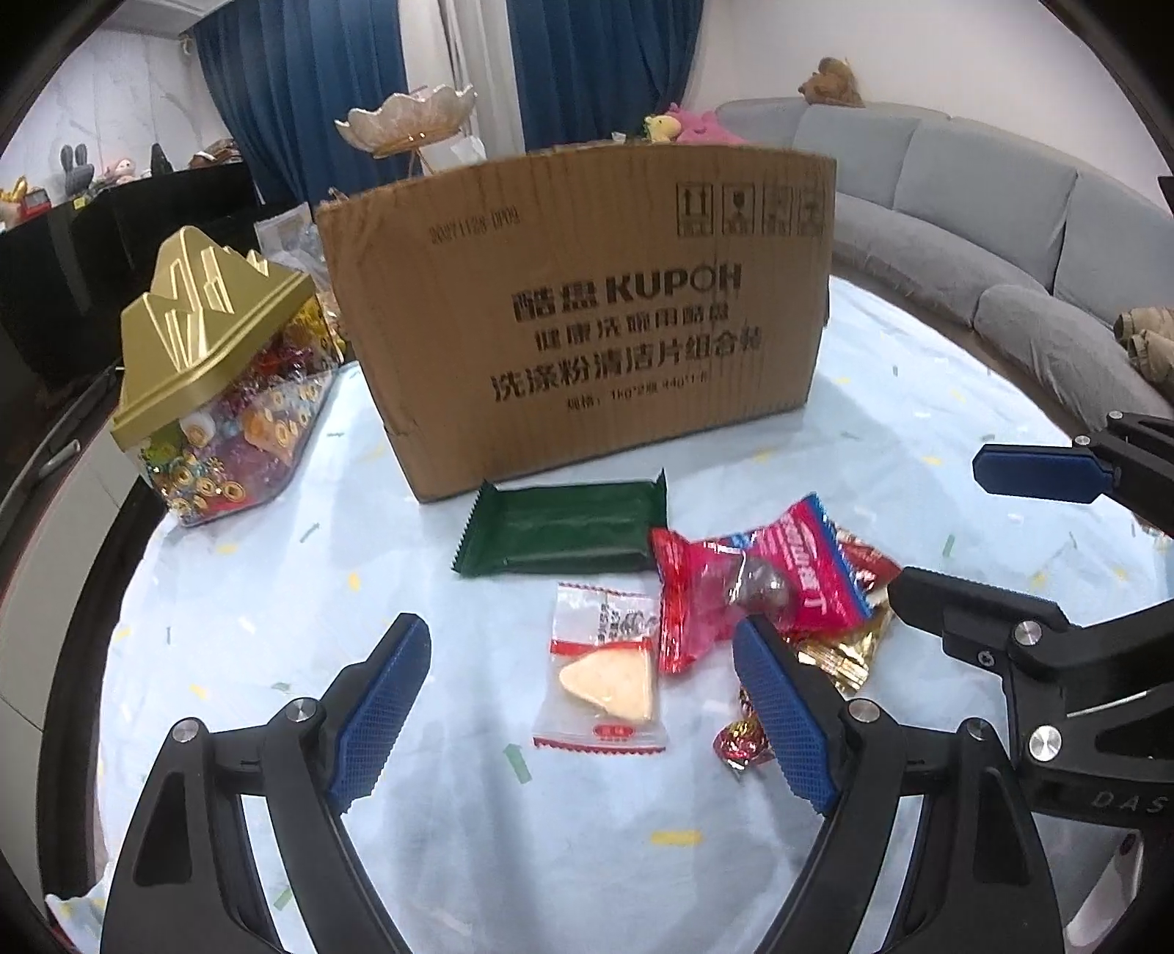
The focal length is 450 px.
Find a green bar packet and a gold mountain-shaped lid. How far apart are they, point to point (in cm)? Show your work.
Green bar packet: at (577, 528), depth ≈ 19.0 cm
Gold mountain-shaped lid: at (230, 293), depth ≈ 21.4 cm
Offset across the image ≈ 28.3 cm
Depth offset = 21.4 - 19.0 = 2.4 cm
Straight-line distance = √(offset across the image² + depth offset²) = √(28.3² + 2.4²) = 28.4 cm
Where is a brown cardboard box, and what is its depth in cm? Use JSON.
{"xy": [544, 310], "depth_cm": 16.9}
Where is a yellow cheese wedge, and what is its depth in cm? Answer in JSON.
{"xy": [613, 680], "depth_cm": 14.0}
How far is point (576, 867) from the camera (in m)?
0.103
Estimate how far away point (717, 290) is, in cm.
18.1
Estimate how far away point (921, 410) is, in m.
0.237
